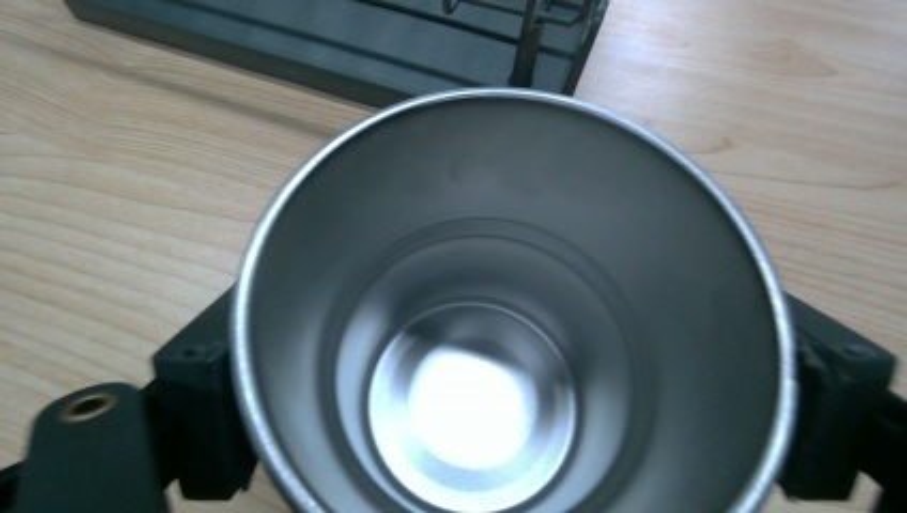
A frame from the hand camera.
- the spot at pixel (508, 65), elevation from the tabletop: 21 millimetres
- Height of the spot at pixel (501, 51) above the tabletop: 23 millimetres
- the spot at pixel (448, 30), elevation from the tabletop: 23 millimetres
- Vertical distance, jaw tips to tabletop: 43 millimetres
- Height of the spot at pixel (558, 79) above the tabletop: 22 millimetres
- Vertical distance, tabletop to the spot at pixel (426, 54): 19 millimetres
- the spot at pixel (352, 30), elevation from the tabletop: 20 millimetres
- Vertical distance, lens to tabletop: 145 millimetres
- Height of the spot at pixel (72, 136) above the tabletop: 0 millimetres
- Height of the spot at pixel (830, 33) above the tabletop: 0 millimetres
